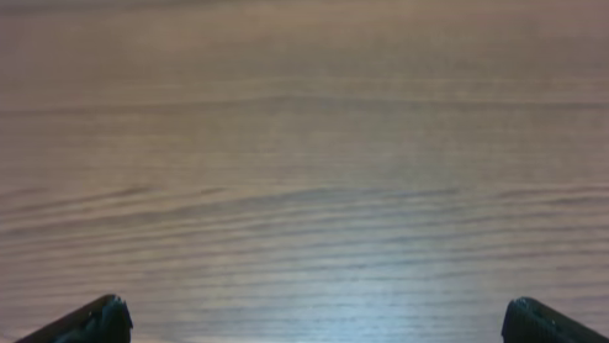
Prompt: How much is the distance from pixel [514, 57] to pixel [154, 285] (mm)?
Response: Around 381 mm

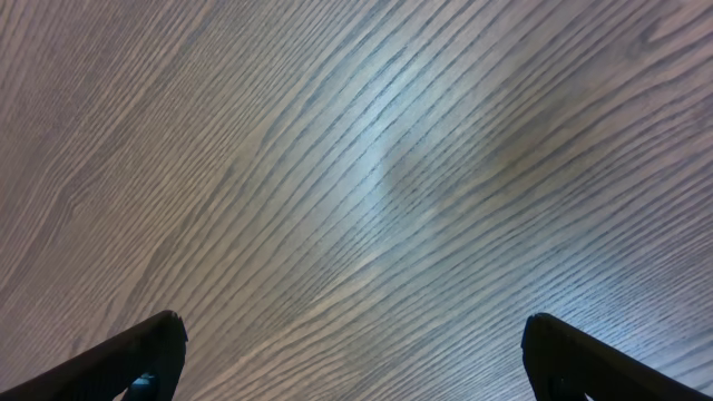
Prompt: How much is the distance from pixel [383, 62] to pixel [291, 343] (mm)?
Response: Around 228 mm

